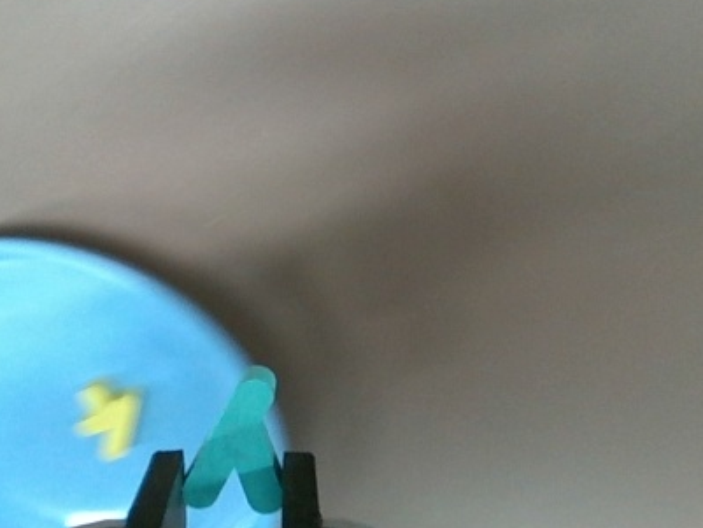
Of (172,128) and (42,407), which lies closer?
(172,128)

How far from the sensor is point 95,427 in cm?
27.7

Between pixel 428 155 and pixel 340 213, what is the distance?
0.038 metres

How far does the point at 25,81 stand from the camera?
228 millimetres

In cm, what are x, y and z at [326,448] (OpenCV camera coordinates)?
(-1.1, 7.9, 29.5)

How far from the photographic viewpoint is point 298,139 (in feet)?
0.787

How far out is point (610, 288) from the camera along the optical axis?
267 mm

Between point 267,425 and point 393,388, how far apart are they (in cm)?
13.3

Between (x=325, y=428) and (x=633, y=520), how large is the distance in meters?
0.140

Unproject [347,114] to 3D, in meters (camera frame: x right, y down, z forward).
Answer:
(-0.002, -0.052, 0.237)

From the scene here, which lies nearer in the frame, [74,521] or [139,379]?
[139,379]

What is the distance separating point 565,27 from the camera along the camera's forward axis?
22.8 centimetres

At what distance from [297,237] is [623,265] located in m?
0.121

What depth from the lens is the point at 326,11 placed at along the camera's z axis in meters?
0.223

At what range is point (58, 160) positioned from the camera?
0.240m

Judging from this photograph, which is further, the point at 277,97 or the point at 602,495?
the point at 602,495

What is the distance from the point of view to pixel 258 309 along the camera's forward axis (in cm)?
26.7

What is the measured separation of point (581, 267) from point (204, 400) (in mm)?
154

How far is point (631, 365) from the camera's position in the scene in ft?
0.922

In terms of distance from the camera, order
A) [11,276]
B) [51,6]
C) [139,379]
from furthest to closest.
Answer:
[139,379] > [11,276] > [51,6]

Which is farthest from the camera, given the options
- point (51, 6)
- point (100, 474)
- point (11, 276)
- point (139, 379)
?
point (100, 474)

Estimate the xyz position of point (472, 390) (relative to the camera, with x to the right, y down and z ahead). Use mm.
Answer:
(48, 51, 284)

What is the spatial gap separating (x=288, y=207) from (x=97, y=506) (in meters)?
0.166
